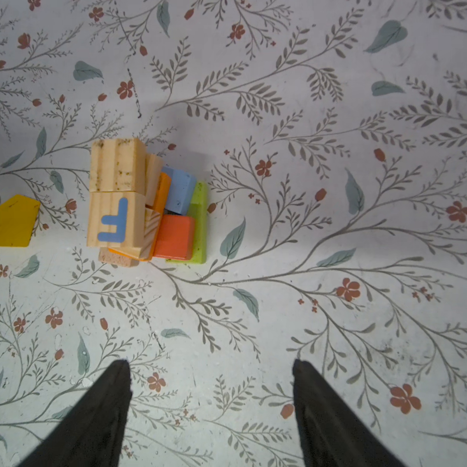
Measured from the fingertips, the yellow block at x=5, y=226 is 9 inches away.
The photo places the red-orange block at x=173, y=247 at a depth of 7 inches.
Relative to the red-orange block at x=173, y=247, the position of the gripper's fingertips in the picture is lower.
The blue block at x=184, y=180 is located 5 inches from the end effector's fingertips.
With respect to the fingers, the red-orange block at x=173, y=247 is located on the left.
